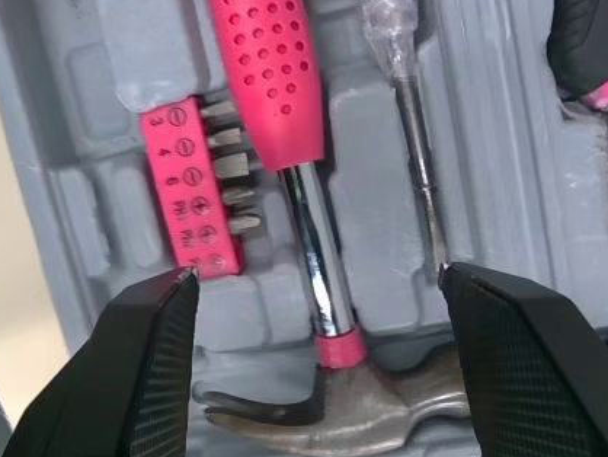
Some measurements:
depth reading for the spot at (405, 60) - 5.7 inches
distance camera to the pink-handled hammer at pixel (255, 25) - 5.4 inches
the spot at (272, 104) camera distance - 5.5 inches
